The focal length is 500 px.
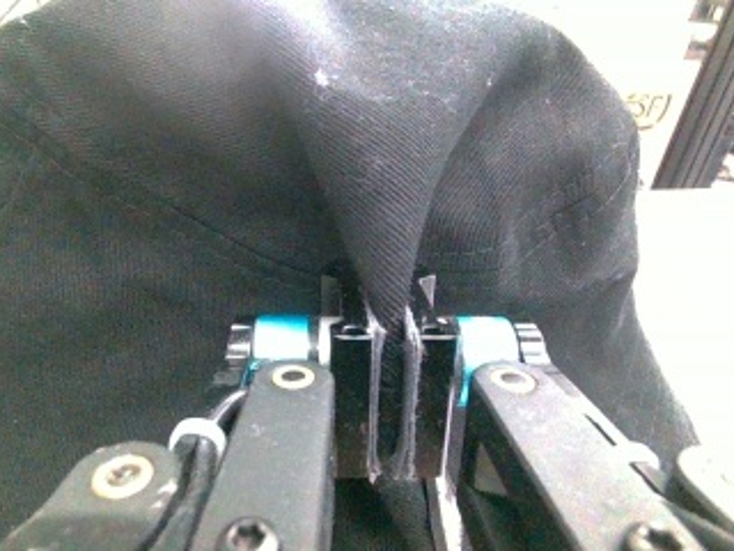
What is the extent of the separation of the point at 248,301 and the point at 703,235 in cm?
60.3

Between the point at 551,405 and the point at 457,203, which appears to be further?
the point at 457,203

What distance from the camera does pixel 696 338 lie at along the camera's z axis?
1.230 ft

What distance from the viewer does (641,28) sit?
120.99 inches

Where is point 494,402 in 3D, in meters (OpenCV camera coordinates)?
(0.018, 0.018, 0.071)

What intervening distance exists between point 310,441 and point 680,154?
1.658 metres

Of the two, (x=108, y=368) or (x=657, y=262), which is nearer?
(x=108, y=368)

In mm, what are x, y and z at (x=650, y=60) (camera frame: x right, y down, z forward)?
(1695, -1293, 3138)

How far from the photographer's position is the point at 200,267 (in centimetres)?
11.3

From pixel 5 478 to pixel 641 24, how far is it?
3735 millimetres

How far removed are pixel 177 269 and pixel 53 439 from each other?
5.2 cm

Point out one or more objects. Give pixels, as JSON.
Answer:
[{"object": "hat", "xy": [297, 173]}]

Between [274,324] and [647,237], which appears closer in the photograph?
[274,324]

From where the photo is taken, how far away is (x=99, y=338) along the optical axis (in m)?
0.112

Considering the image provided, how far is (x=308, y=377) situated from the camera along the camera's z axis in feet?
0.240

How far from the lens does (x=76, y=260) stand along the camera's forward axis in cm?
11.0

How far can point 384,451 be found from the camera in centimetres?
9.3

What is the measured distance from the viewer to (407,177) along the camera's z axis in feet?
0.296
